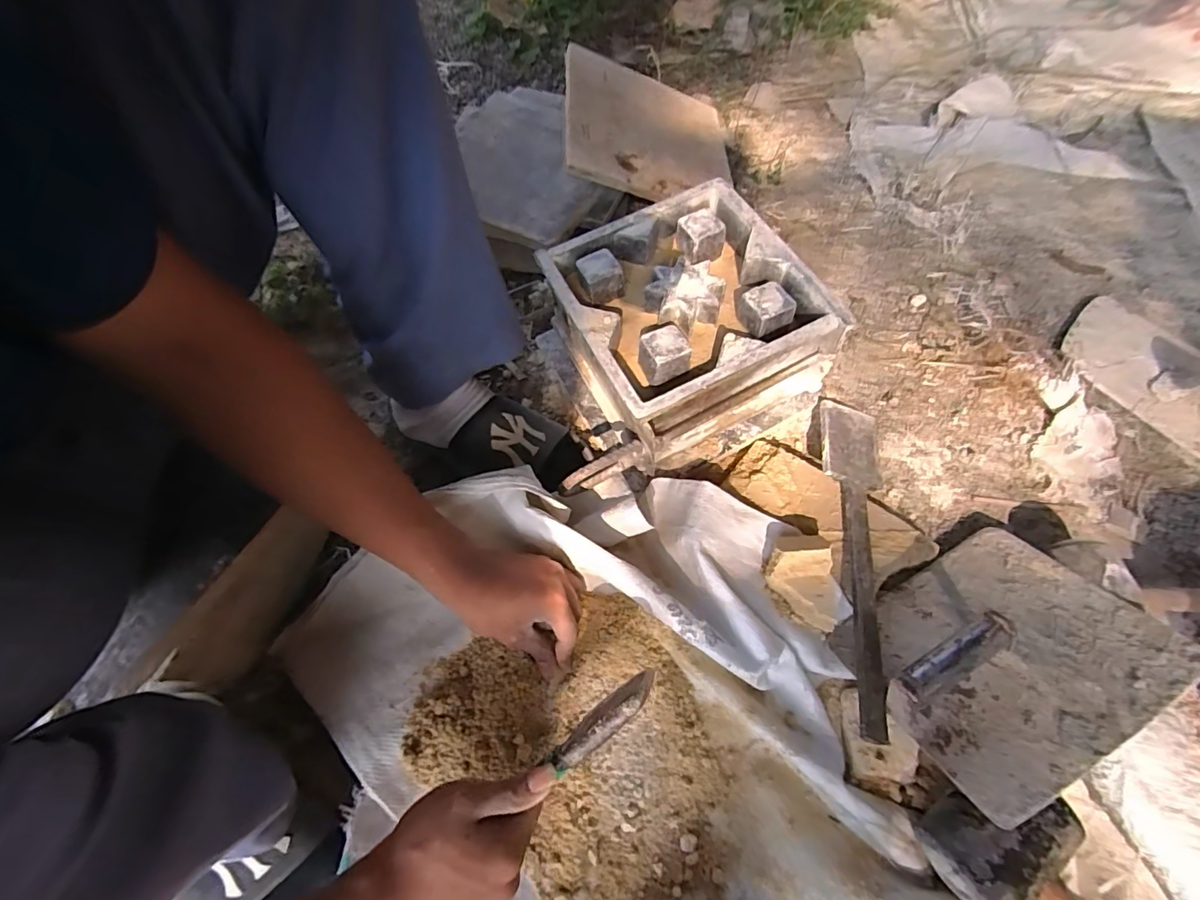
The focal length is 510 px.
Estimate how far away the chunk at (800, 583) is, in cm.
45.7
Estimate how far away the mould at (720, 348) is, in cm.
55.5
